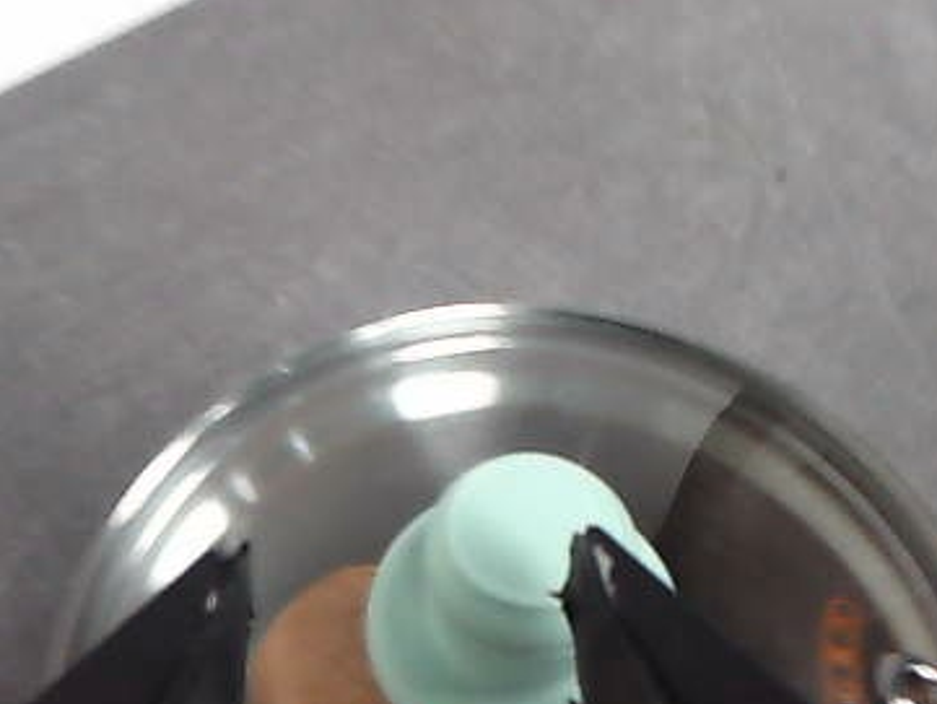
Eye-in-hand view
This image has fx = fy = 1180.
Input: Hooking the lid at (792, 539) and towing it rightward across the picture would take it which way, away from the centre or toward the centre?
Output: away from the centre
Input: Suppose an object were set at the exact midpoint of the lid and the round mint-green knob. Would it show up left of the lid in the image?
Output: yes
